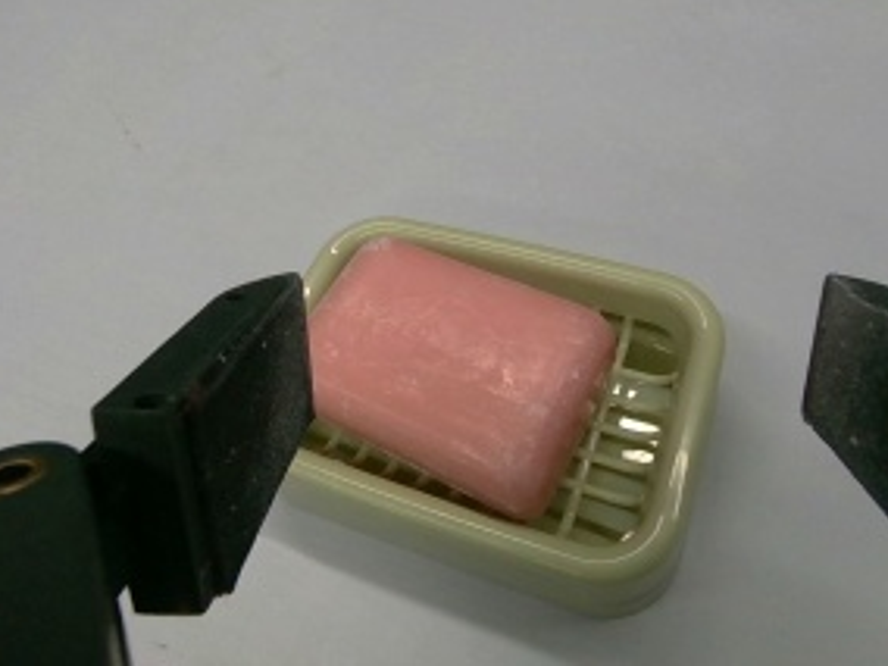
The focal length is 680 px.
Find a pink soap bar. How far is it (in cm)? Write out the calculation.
Pixel: (461, 361)
Edges: (323, 300), (583, 430)
Size in pixels = sqrt((583 - 323)^2 + (430 - 300)^2) = 291 px
True size: about 7.6 cm
Distance = focal length * true size / size in pixels = 680 * 7.6 / 291 = 17.8 cm
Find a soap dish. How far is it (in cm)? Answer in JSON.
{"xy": [592, 558], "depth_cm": 14.9}
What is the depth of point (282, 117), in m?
0.301
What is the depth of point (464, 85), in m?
0.295
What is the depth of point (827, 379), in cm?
9.5
